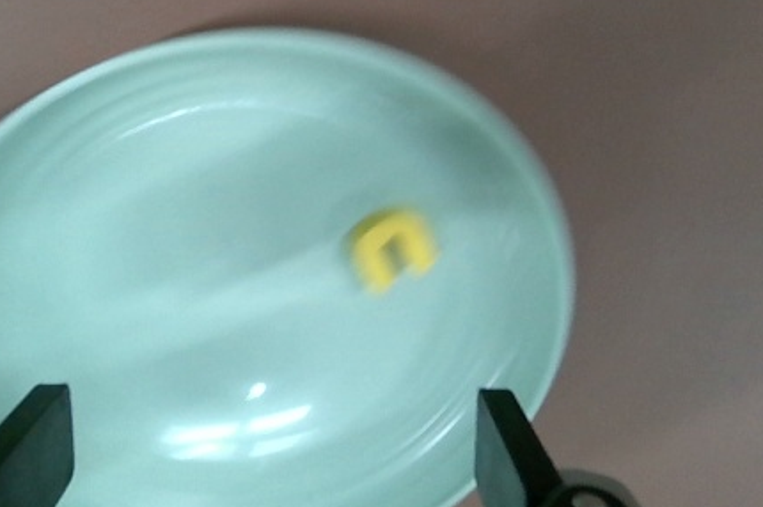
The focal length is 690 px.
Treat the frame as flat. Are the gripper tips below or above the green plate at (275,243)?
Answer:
below
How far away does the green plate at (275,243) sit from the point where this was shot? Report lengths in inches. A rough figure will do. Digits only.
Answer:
8
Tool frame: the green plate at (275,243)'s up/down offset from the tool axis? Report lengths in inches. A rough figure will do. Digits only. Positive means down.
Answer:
-1
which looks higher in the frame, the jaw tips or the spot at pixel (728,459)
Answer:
the jaw tips
